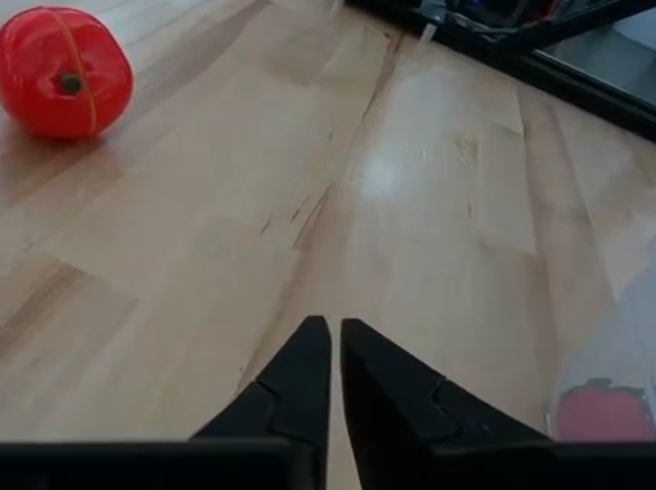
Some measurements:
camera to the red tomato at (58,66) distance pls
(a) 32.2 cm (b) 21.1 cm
b
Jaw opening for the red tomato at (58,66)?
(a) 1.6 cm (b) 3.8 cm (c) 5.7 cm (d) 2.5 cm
c
